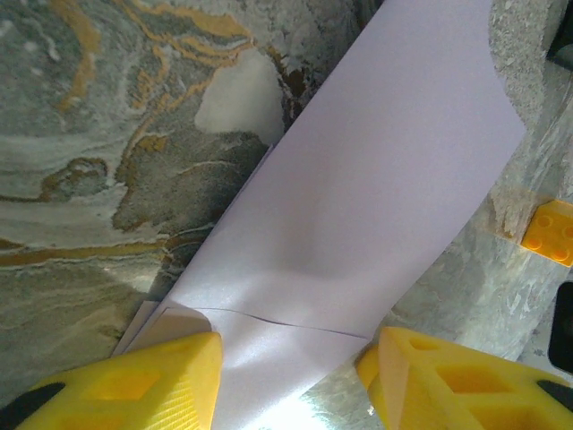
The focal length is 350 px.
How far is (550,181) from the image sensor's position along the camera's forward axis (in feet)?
0.767

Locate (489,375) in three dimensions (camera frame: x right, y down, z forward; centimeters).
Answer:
(3.8, 3.1, 6.7)

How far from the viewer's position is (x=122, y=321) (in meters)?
0.073

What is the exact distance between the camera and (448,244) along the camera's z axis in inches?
6.35

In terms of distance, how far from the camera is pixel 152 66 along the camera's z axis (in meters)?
0.057

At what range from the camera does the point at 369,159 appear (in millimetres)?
96

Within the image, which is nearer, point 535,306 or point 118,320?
point 118,320

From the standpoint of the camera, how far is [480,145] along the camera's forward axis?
0.447 feet

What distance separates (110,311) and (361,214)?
6.9 cm

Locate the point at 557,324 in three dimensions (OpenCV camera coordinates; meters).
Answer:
(0.128, 0.052, 0.167)

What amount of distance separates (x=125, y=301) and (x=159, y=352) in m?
0.014

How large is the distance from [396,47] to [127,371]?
96mm

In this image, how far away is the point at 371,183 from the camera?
0.101 meters

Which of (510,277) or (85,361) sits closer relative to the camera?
(85,361)

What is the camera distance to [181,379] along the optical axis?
67mm

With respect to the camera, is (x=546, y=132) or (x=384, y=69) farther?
(x=546, y=132)

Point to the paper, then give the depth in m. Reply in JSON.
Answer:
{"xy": [376, 179], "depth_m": 0.101}

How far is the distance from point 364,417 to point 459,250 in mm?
106
